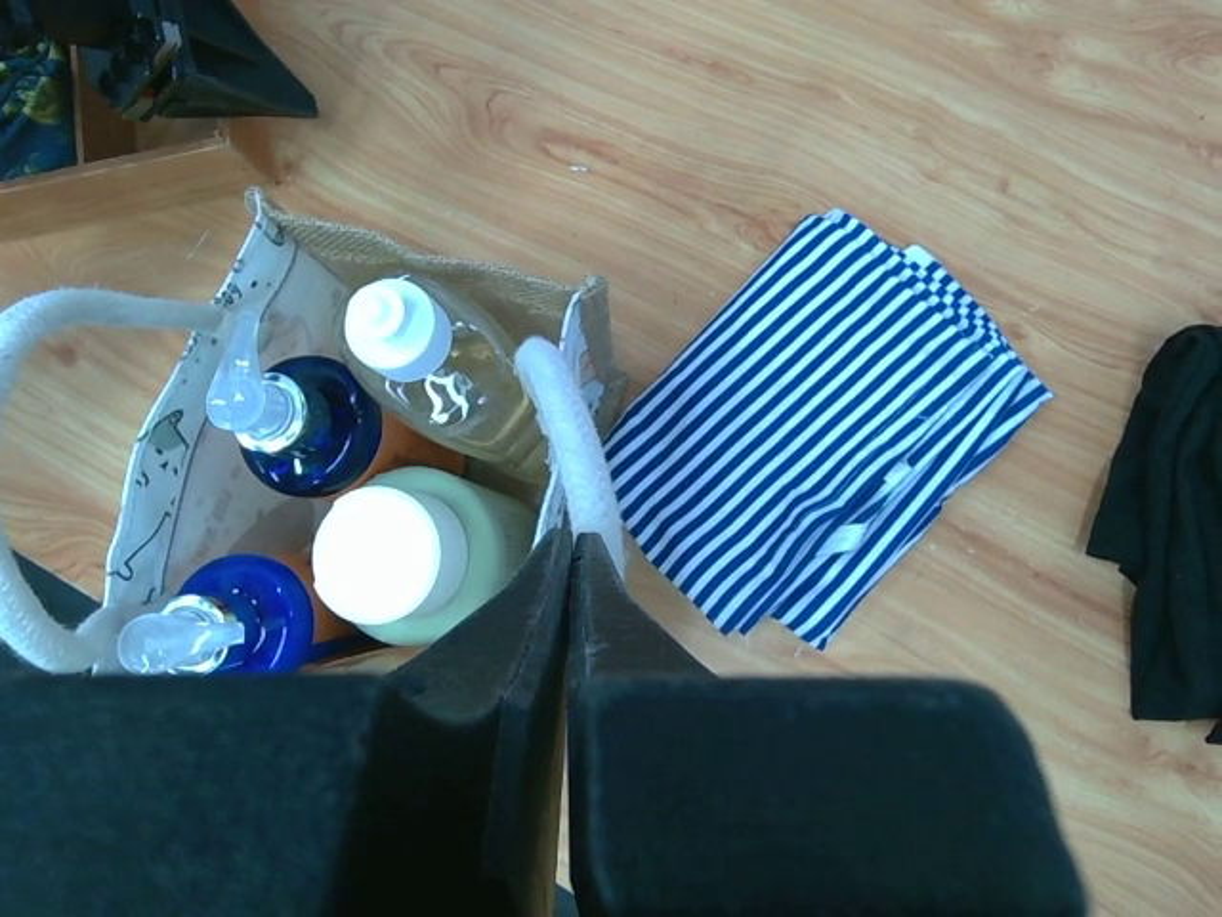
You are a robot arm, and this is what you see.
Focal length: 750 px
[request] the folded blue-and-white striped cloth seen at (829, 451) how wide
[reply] 15.4 centimetres.
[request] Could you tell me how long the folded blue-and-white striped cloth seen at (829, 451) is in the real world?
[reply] 21.8 centimetres.
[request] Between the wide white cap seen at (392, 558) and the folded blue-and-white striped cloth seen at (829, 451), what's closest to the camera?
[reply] The wide white cap.
